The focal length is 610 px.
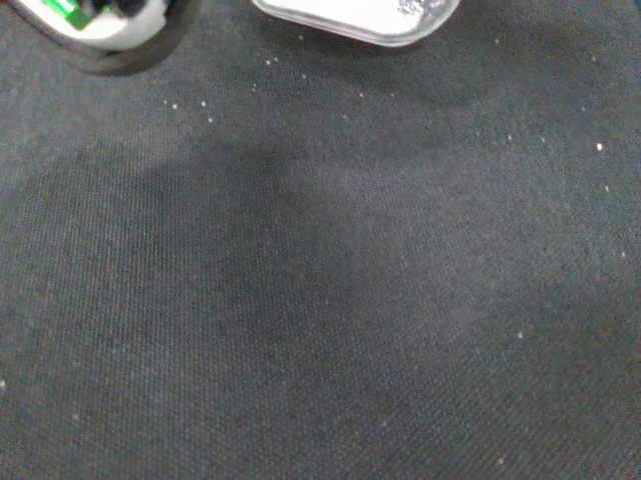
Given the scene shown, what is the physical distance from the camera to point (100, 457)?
0.087 m

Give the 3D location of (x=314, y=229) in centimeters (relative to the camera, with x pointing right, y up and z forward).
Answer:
(-0.2, 0.2, 11.2)

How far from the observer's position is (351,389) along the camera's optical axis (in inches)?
3.64

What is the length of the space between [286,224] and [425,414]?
4.2 cm

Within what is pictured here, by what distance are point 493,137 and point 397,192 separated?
2.6 centimetres

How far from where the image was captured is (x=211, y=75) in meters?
0.140

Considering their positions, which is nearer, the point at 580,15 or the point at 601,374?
the point at 601,374

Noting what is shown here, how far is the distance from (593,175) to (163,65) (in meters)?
0.096

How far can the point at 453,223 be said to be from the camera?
4.42 inches

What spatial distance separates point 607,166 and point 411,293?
5.0 centimetres

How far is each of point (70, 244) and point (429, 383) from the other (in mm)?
67

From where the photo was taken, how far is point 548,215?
113 mm

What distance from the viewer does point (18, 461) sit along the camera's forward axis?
0.283ft

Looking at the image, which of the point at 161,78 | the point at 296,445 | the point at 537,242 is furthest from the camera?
the point at 161,78

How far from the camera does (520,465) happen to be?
0.279 feet

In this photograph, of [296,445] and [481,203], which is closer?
[296,445]

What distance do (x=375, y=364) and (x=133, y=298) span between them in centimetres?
4.2

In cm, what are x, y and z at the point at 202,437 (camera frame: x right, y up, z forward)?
(-1.7, -2.8, 8.8)

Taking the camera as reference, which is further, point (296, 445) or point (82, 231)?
point (82, 231)

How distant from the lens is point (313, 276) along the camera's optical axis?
105 mm

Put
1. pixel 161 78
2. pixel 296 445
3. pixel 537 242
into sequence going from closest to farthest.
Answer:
pixel 296 445 < pixel 537 242 < pixel 161 78

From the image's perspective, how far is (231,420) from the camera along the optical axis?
0.294 feet

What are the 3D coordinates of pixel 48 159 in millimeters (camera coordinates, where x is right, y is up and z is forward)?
(-55, 16, 124)
